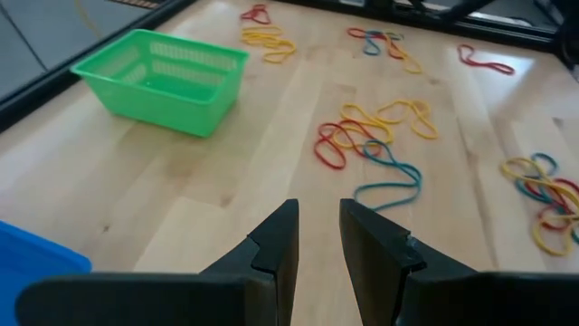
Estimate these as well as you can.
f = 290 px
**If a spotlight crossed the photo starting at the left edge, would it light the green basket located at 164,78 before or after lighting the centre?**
before

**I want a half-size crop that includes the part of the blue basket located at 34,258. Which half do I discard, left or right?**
right

